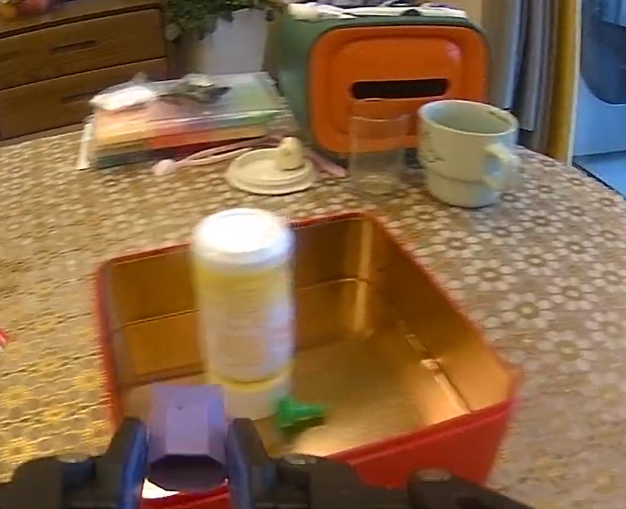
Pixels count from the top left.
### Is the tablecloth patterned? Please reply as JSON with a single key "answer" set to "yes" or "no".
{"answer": "yes"}

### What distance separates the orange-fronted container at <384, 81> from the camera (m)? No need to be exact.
The image puts the orange-fronted container at <384, 81> at a depth of 0.54 m.

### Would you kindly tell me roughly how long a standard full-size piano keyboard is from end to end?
A standard 88-key piano keyboard is roughly 1.2 metres long.

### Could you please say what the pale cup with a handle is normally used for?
It is normally used for drinking hot drinks such as tea or coffee.

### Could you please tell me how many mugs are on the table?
There is one mug on the table.

